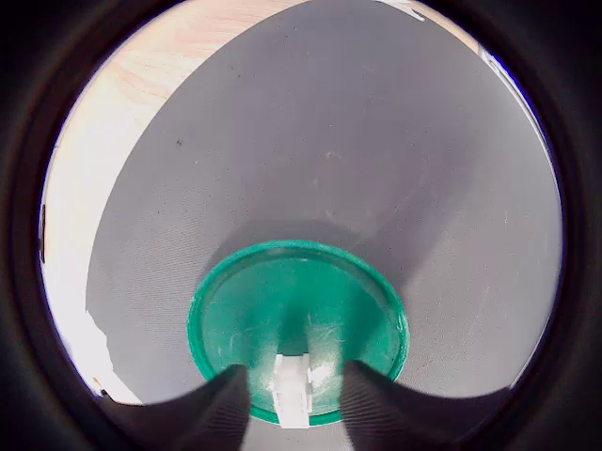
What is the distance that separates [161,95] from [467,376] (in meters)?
0.227

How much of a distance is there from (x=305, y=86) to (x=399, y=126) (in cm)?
4.0

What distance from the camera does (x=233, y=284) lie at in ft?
0.300

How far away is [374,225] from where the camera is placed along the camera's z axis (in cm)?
9.0

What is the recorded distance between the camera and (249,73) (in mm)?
91

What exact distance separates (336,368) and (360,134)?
0.089 m

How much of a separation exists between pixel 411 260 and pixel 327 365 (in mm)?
51

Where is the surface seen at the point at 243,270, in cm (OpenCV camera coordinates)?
(-2.1, 1.3, 9.1)

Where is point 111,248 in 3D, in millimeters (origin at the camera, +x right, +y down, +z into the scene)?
(-101, 8, 98)

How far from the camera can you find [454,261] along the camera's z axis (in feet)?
0.288

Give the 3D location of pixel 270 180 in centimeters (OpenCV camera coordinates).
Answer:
(-1.2, -1.8, 9.2)

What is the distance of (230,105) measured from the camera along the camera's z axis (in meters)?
0.092

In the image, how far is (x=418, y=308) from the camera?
89mm

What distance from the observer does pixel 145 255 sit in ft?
0.316

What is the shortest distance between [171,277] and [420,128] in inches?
4.64

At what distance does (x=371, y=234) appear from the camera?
0.090 metres

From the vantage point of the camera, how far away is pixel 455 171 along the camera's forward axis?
0.285 ft

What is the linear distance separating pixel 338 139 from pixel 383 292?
57 mm
